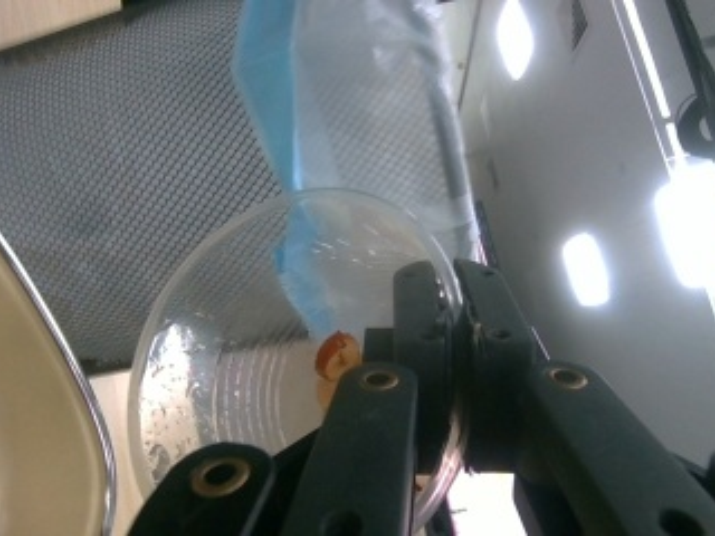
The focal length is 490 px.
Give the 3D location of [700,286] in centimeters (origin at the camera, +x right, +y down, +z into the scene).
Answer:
(118.3, 6.6, 157.6)

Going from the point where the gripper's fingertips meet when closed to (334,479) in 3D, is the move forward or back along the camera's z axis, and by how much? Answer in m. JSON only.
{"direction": "back", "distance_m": 0.058}

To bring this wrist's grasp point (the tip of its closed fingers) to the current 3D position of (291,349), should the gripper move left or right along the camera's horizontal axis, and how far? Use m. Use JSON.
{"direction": "left", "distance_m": 0.040}

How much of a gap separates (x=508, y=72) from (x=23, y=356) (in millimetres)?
2545

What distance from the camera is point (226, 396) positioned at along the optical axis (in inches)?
6.39

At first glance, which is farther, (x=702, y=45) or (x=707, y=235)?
(x=707, y=235)

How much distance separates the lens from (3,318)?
5.84 inches

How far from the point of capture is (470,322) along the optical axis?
0.084 m

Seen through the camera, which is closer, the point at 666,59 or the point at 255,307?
the point at 255,307

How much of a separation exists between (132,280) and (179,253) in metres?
0.029

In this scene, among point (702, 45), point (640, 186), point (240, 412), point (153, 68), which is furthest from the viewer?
point (640, 186)

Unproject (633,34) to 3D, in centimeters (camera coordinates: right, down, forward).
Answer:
(91.7, -77.8, 153.4)

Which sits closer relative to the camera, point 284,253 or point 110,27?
point 284,253

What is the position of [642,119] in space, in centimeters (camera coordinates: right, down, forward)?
(99.3, -51.8, 160.9)

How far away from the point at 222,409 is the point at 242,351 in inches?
0.77

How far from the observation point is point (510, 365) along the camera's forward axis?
0.244 feet

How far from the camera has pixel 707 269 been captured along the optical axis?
59.61 inches

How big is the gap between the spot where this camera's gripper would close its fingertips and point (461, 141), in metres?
0.098

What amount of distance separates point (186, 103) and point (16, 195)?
8.6 centimetres

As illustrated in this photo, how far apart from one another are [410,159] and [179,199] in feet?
0.330

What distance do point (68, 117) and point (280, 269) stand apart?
0.128m

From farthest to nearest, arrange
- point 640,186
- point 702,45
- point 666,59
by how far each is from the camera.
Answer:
point 640,186 → point 666,59 → point 702,45

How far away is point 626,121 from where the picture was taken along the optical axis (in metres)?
1.689

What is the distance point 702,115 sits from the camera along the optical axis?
1.276 m

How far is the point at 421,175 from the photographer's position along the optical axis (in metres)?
0.189

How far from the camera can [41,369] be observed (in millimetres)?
156

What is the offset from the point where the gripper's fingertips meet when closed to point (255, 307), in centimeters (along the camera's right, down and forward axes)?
(-5.2, 0.7, 5.7)
